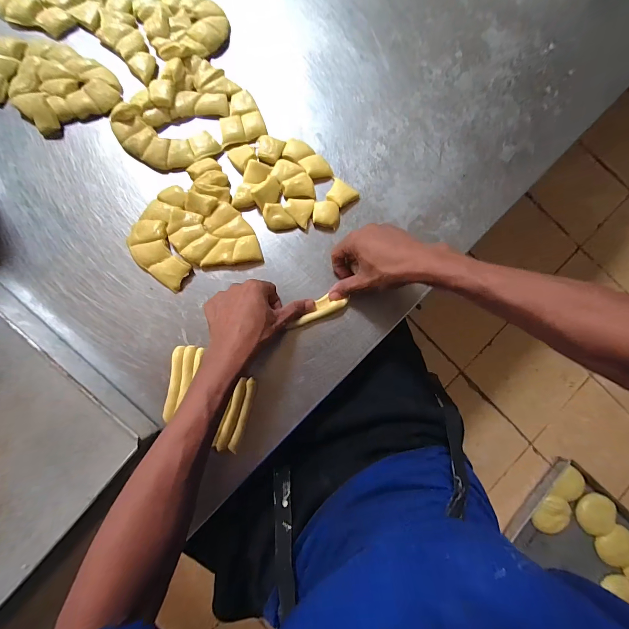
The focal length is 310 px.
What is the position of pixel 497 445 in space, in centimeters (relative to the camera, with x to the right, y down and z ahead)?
(73.0, 52.2, 123.2)

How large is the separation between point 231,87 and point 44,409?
1.700 feet

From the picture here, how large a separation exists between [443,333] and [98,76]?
126.6cm

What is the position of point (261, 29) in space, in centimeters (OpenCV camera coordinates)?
(-8.6, -46.2, 50.1)

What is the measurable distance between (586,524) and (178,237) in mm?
1671

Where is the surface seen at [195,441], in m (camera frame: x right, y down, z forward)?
(-0.115, 0.123, 0.300)

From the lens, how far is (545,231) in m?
1.327

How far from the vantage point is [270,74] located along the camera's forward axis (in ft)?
1.616

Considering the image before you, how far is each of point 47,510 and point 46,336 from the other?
21.4cm

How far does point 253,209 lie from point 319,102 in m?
0.209

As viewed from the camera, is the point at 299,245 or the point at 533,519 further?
the point at 533,519

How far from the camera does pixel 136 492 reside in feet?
0.920

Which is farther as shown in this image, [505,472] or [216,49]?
[505,472]

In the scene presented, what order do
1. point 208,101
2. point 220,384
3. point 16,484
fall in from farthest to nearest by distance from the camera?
1. point 208,101
2. point 16,484
3. point 220,384

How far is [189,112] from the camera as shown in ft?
1.521

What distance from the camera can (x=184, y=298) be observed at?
1.425ft

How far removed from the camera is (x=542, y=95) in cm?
50.3

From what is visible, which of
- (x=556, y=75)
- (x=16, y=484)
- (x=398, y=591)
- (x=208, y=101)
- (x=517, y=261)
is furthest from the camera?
(x=517, y=261)

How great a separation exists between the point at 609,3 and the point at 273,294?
0.746 meters

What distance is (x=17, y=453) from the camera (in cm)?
39.0

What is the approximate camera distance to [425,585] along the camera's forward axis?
0.230m

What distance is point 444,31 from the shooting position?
514 mm

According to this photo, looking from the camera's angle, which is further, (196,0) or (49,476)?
(196,0)
